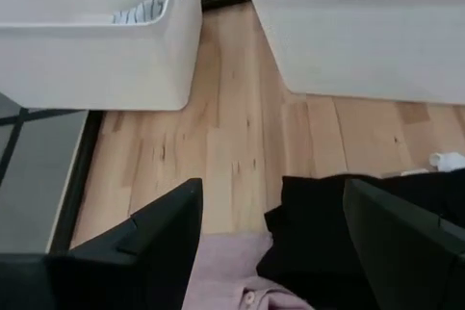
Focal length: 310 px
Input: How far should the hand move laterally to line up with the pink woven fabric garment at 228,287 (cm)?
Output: left 3.2 cm
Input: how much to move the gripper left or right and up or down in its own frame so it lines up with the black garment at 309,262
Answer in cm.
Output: right 5.8 cm; down 19.1 cm
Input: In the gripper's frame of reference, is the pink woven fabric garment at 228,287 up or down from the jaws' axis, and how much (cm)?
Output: down 22.1 cm
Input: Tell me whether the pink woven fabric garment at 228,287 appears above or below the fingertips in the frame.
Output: below
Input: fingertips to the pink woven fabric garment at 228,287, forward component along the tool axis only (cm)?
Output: approx. 17.6 cm
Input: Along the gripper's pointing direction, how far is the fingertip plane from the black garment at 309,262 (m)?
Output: approx. 0.182 m
